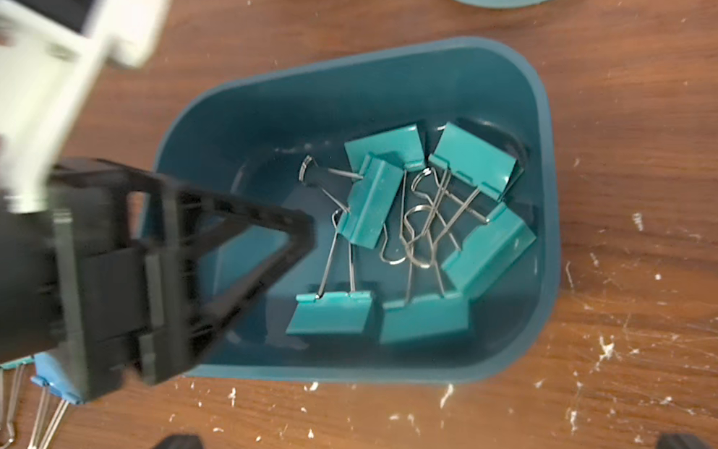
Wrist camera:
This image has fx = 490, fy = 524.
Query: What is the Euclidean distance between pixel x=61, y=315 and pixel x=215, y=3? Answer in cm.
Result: 36.4cm
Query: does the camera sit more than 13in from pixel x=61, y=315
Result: no
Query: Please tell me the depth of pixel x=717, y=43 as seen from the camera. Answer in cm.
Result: 26.6cm
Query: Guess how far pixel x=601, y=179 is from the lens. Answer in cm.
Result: 27.3cm
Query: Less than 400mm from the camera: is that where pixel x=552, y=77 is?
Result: yes
